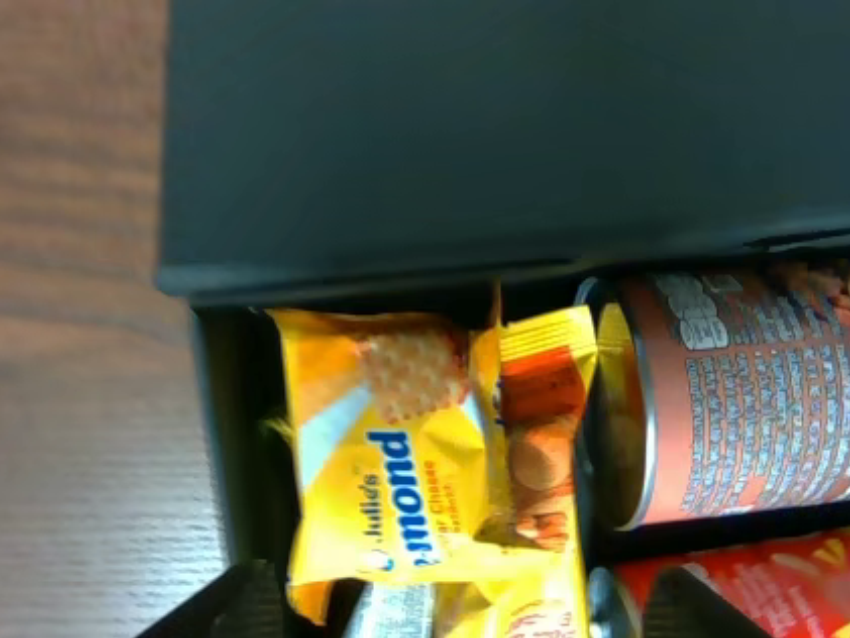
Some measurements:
- How far ahead of the fingertips, in the direction they point, is the yellow packet at pixel (x=392, y=374)?
A. 1.2 in
B. 2.1 in
C. 3.5 in
- B
- What forward advance puts the fingertips level with the container at pixel (x=830, y=376)?
A. 2.4 in
B. 5.1 in
- A
- how much do i slide the jaws over and up or down so they're lined up on the yellow packet at pixel (x=392, y=374)
- 0.5 in to the left, then 0.4 in up
- To line the hand up with the container at pixel (x=830, y=376), how far left or right, and how far up or down?
A. 3.3 in to the right, then 0.2 in up
B. 3.3 in to the left, then 0.2 in up
- A
